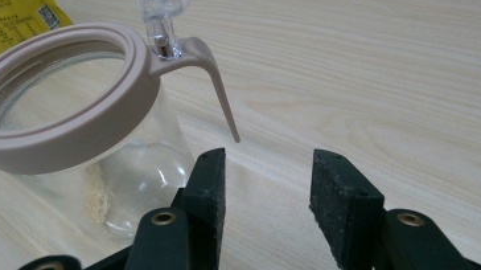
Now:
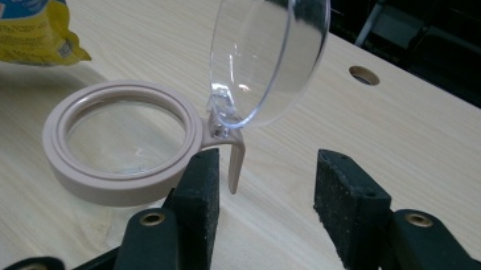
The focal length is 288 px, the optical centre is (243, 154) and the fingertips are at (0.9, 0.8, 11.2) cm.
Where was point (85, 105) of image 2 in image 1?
[14, 70]
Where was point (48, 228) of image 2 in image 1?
[49, 222]
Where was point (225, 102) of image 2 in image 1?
[160, 2]
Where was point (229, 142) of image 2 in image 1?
[188, 63]
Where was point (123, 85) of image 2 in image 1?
[58, 35]
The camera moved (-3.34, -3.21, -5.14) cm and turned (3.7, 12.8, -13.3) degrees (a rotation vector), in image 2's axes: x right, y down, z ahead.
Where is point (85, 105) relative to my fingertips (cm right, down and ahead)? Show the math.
In image 1: (14, 70)
Lens distortion: small
Corrected for the turn = (14, 70) rotated by (-3.7, -12.8, 13.3) degrees = (-75, 4)
Parallax in x = -75 − 85 = -160 px
Pixels from centre = -75 − 243 = -318 px
Depth = (focal length × move right − pixels from centre × move ahead) ÷ parallax = (288 × (-3.34) − (-318) × (-5.14)) ÷ (-160) = (-961.92 − 1634.52) ÷ (-160) = -2596.44 ÷ (-160) = 16.2 cm
Right of the camera = (x − centre x) × depth ÷ focal length = (85 − 243) × 16.2 ÷ 288 = -8.9 cm
Down from the camera = (y − centre y) × depth ÷ focal length = (105 − 154) × 16.2 ÷ 288 = -2.8 cm
From the fingertips = (right, down, depth) − fingertips = (-8.9, -2.8, 16.2) − (0.9, 0.8, 11.2) = (-9.8, -3.6, 5.0) cm
Between the fingers? no
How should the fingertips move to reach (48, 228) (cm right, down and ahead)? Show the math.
In image 1: (49, 222)
Lens distortion: small
Corrected for the turn = (49, 222) rotated by (-3.7, -12.8, 13.3) degrees = (-84, 193)
Parallax in x = -84 − 48 = -132 px
Pixels from centre = -84 − 243 = -327 px
Depth = (focal length × move right − pixels from centre × move ahead) ÷ parallax = (288 × (-3.34) − (-327) × (-5.14)) ÷ (-132) = (-961.92 − 1680.78) ÷ (-132) = -2642.7 ÷ (-132) = 20.0 cm
Right of the camera ≈ -13.7 cm
Down from the camera ≈ 5.2 cm
From the fingertips = (right, down, depth) − fingertips = (-13.7, 5.2, 20.0) − (0.9, 0.8, 11.2) = (-14.6, 4.4, 8.8) cm
Between the fingers? no
